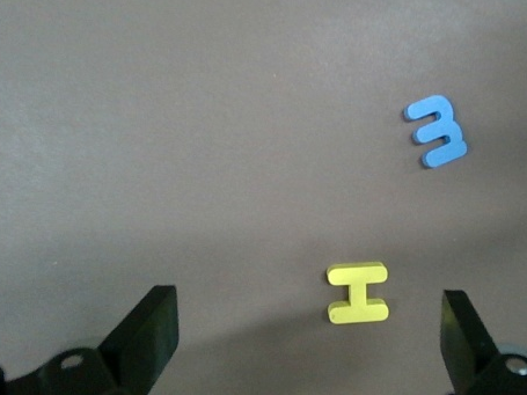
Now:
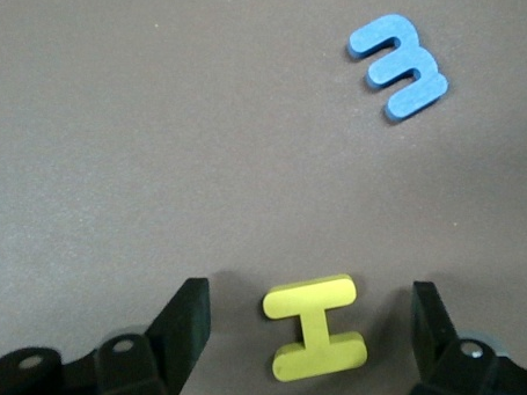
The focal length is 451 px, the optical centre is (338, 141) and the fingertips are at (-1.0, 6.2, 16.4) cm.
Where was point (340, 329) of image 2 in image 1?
[374, 295]
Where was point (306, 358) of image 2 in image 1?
[351, 311]
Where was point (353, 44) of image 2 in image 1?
[409, 113]
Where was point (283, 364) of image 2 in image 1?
[336, 313]
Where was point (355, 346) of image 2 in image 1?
[381, 308]
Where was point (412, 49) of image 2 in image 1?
[448, 121]
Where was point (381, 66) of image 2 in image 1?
[425, 131]
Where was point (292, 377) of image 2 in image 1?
[341, 321]
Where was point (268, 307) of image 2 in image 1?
[330, 278]
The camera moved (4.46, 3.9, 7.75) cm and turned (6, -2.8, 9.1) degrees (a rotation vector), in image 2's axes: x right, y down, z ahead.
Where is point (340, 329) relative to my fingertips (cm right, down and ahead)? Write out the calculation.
In image 1: (374, 295)
Lens distortion: small
Corrected for the turn = (374, 295) rotated by (-6, 2.8, -9.1) degrees = (427, 341)
Disparity in x = 427 - 340 = 87 px
Pixels from centre = 427 - 338 = 89 px
Depth = (focal length · move right - pixels from centre · move ahead) / disparity = (451 · 4.46 - 89 · 7.75) / 87 = (2011.46 - 689.75) / 87 = 1321.71 / 87 = 15.2 cm
Right of the camera = (x - centre x) · depth / focal length = (340 - 338) · 15.2 / 451 = 0.1 cm
Down from the camera = (y - centre y) · depth / focal length = (329 - 141) · 15.2 / 451 = 6.3 cm
From the fingertips = (right, down, depth) - fingertips = (0.1, 6.3, 15.2) - (-1.0, 6.2, 16.4) = (1.1, 0.1, -1.2) cm
Between the fingers? yes
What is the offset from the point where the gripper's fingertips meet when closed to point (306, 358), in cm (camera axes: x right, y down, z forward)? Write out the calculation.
In image 1: (351, 311)
Lens distortion: small
Corrected for the turn = (351, 311) rotated by (-6, 2.8, -9.1) degrees = (406, 362)
Disparity in x = 406 - 306 = 100 px
Pixels from centre = 406 - 338 = 68 px
Depth = (focal length · move right - pixels from centre · move ahead) / disparity = (451 · 4.46 - 68 · 7.75) / 100 = (2011.46 - 527) / 100 = 1484.46 / 100 = 14.8 cm
Right of the camera = (x - centre x) · depth / focal length = (306 - 338) · 14.8 / 451 = -1.1 cm
Down from the camera = (y - centre y) · depth / focal length = (358 - 141) · 14.8 / 451 = 7.1 cm
From the fingertips = (right, down, depth) - fingertips = (-1.1, 7.1, 14.8) - (-1.0, 6.2, 16.4) = (-0.1, 0.9, -1.6) cm
Between the fingers? yes
